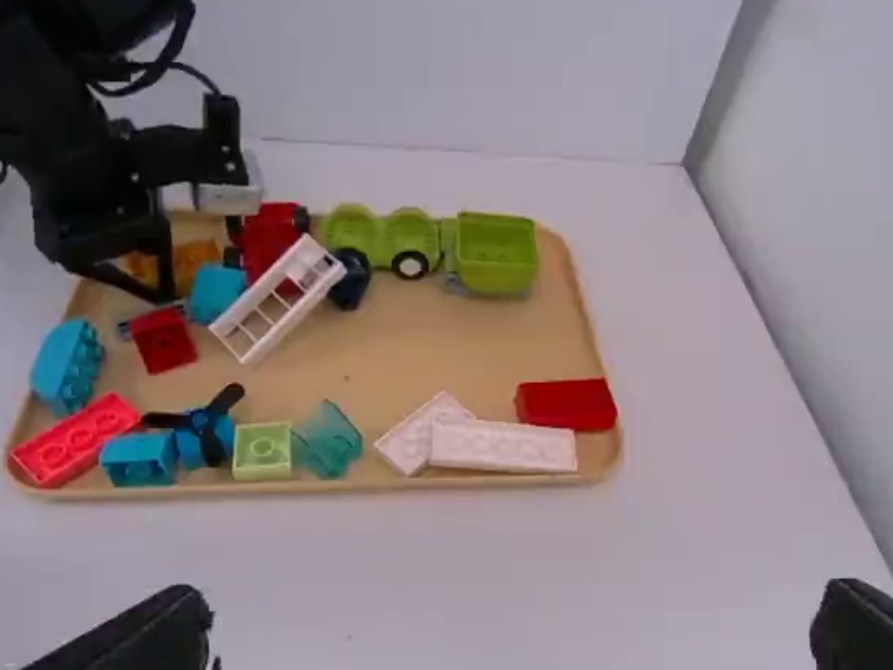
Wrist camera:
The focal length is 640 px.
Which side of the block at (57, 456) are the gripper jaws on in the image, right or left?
right
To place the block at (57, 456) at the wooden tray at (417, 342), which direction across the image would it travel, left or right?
right
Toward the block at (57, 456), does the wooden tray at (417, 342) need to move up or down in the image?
down
